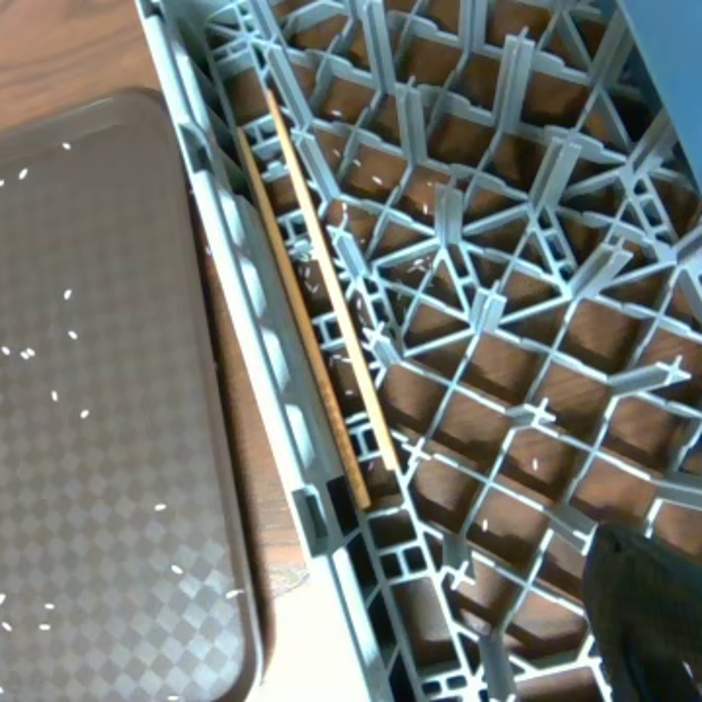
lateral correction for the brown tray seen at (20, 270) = left
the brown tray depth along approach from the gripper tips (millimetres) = 358
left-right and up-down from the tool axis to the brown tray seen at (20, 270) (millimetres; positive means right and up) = -175, -65
